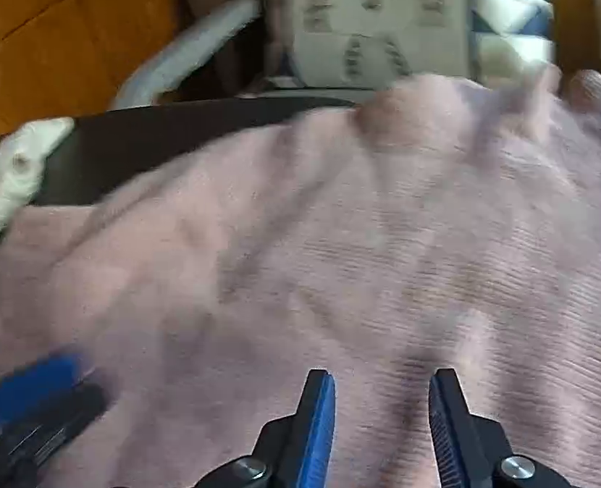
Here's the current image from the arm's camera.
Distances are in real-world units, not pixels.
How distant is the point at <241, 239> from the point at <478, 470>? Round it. Approximately 18cm
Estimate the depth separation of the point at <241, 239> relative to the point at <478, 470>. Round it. Approximately 16cm
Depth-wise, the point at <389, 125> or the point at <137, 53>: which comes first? The point at <389, 125>
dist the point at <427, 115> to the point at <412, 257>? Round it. Approximately 10cm
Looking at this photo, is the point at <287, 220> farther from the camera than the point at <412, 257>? Yes
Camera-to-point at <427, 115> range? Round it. Approximately 24cm
